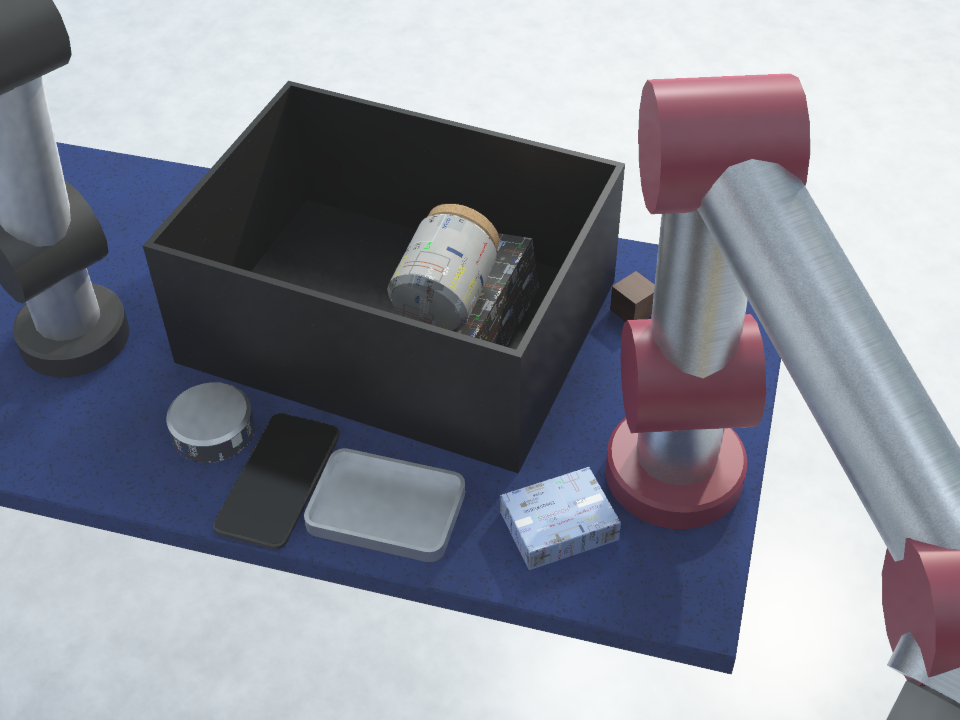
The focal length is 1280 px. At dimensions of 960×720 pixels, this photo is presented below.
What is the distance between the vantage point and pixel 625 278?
1413mm

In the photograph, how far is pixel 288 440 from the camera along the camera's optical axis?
51.08 inches

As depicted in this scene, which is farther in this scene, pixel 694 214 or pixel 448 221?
pixel 448 221

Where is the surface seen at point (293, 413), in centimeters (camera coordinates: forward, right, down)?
(133.3, -19.4, 5.6)

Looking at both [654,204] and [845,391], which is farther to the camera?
[654,204]

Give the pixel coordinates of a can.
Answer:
[210,422]

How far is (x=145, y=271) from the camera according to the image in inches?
58.36

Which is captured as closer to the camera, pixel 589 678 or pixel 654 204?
pixel 654 204

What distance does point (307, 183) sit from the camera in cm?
154.2

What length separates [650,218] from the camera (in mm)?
2602

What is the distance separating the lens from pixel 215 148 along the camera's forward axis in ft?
9.096

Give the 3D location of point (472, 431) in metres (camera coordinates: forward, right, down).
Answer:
(1.258, -0.007, 0.070)

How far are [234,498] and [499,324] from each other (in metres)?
0.327

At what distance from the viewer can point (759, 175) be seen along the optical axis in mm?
949

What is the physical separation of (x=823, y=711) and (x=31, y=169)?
4.362 ft

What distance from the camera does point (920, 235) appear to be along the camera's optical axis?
255.9 centimetres

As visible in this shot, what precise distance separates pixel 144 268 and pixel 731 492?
72.3 cm

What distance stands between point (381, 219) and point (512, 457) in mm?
409

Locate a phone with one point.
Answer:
[277,481]
